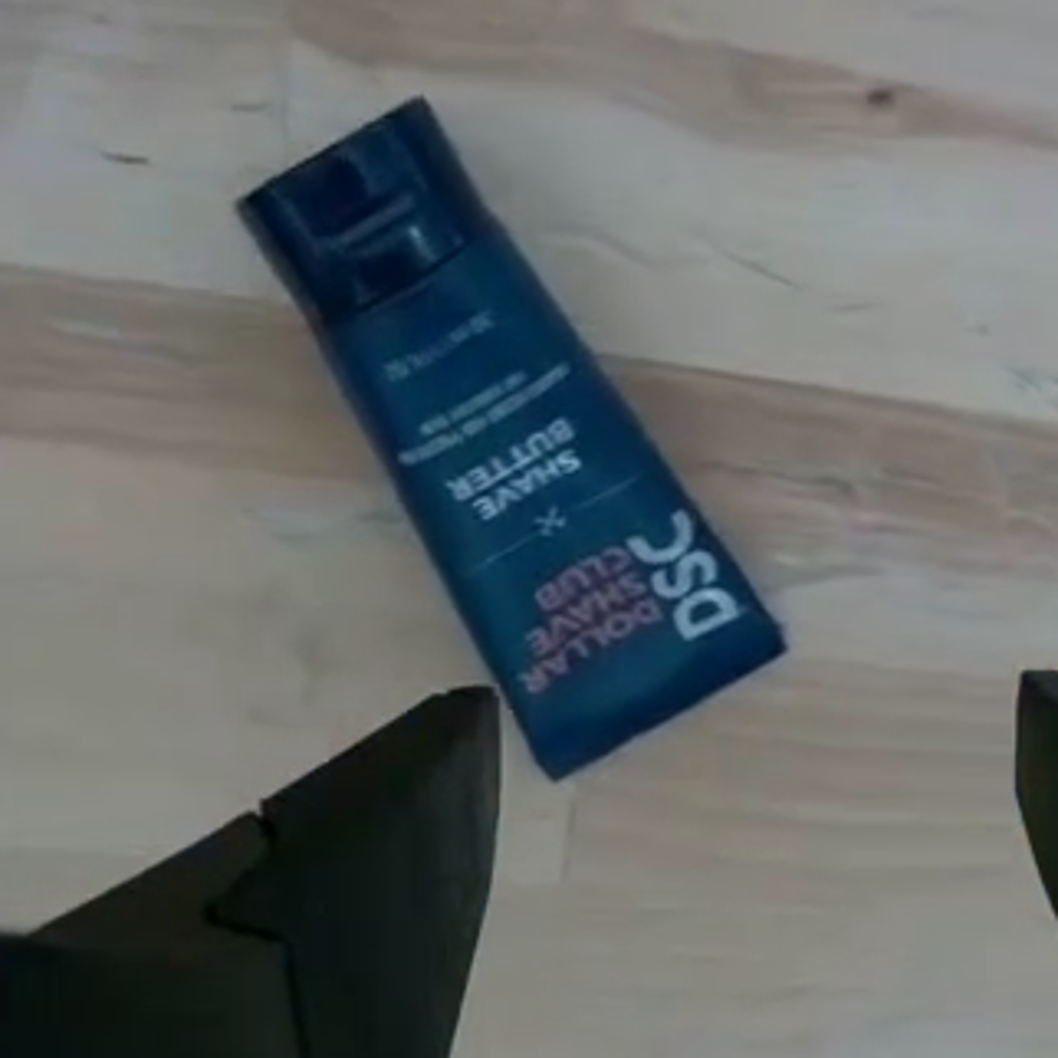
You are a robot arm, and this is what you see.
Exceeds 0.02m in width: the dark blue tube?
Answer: yes
